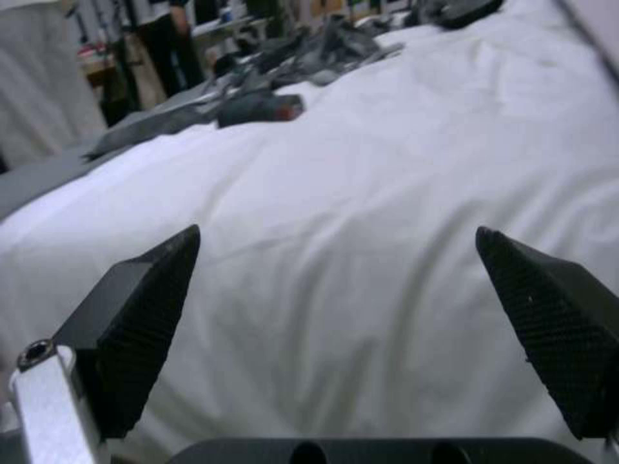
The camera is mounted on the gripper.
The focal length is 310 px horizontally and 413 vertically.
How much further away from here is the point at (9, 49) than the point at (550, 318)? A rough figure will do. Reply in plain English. Looks like 62 centimeters.
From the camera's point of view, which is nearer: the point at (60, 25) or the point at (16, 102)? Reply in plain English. The point at (16, 102) is closest.
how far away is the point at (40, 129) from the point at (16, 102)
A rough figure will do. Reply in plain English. ~6 centimeters
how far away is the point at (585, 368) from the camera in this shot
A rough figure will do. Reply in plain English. That's 7 centimeters.
